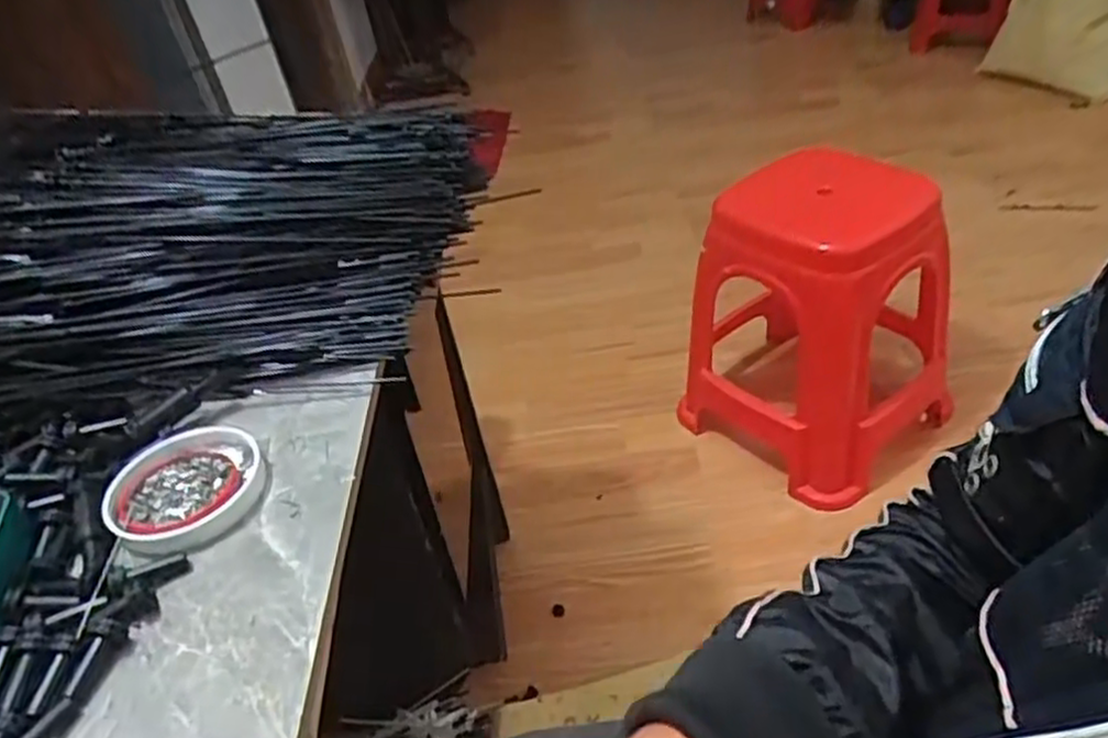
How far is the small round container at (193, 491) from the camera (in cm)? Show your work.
Edge pixels: (105, 527), (261, 449)
Real span: about 10.5 cm
Apparent span = sqrt((261 - 105)^2 + (527 - 449)^2) = 174 px
Focal length: about 790 px
Distance = focal length * real span / apparent span = 790 * 10.5 / 174 = 47.7 cm
